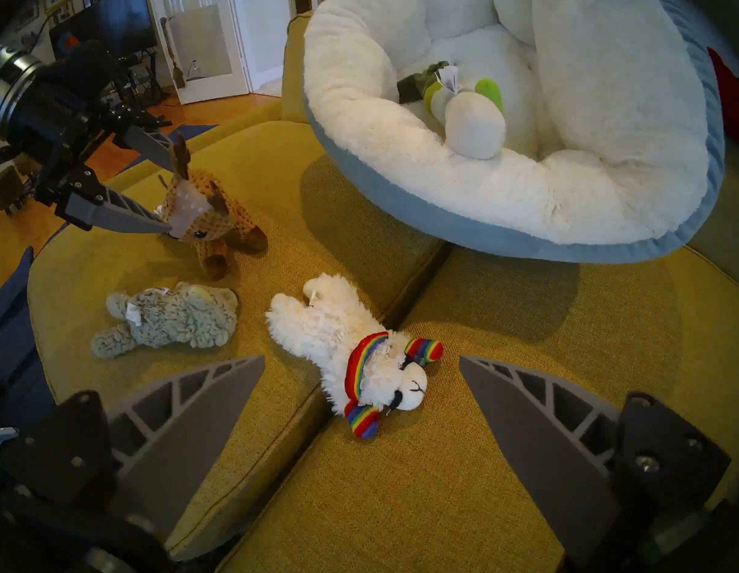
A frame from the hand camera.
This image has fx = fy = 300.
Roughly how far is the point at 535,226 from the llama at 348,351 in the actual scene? ~18.4 cm
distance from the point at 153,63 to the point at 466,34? ~414.8 cm
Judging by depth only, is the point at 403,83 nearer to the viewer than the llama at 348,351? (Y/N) N
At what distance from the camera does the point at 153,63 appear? ~271.7 cm
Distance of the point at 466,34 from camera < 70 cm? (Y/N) Y
